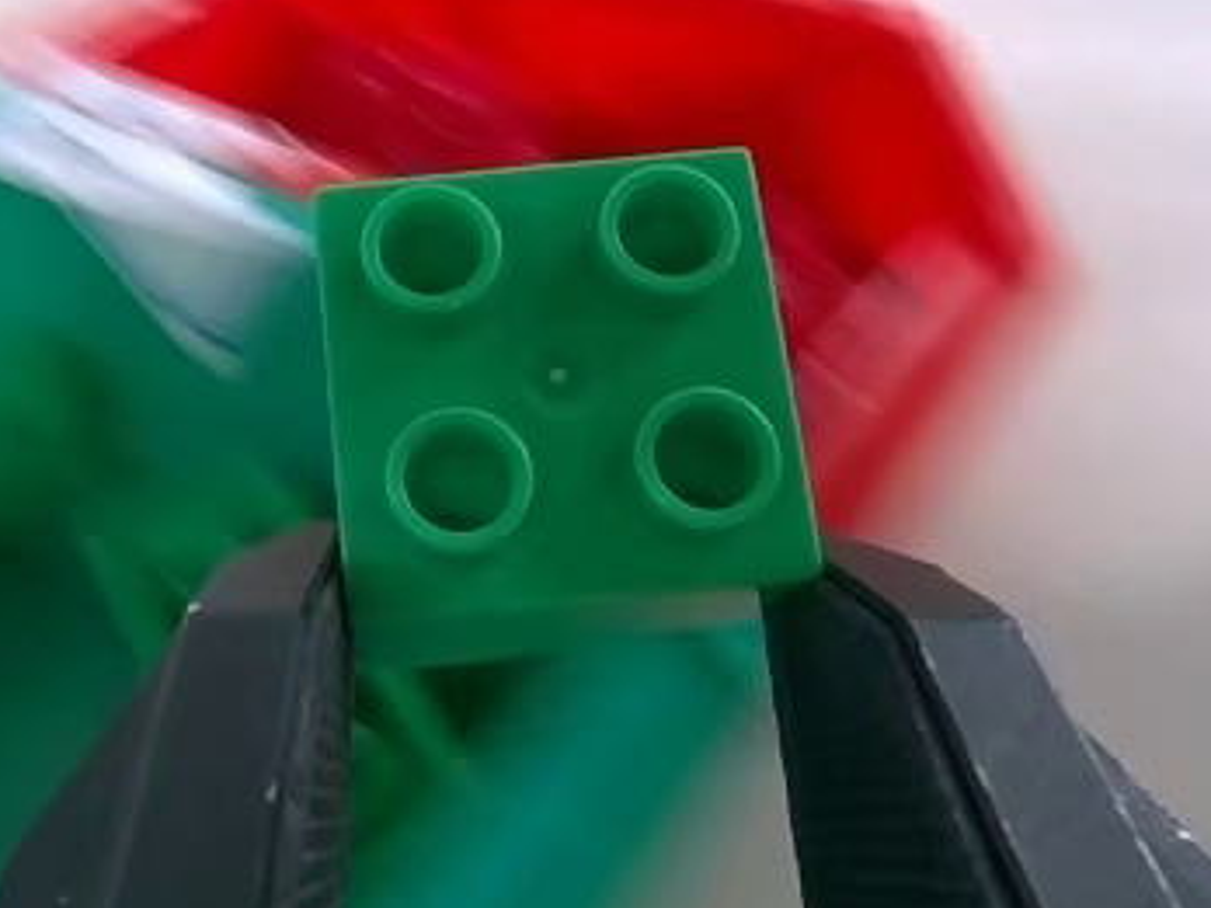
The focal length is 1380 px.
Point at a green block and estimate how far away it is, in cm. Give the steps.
Position in the image: (572, 464)
Endpoints: (533, 169), (591, 632)
Apparent span = √((591 - 533)² + (632 - 169)²) = 467 px
Real span ≈ 3.4 cm
Distance from the camera = focal length × real span / apparent span = 1380 × 3.4 / 467 = 10.0 cm
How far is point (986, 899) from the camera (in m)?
0.062
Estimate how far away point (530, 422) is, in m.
0.096
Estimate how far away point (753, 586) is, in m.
0.092
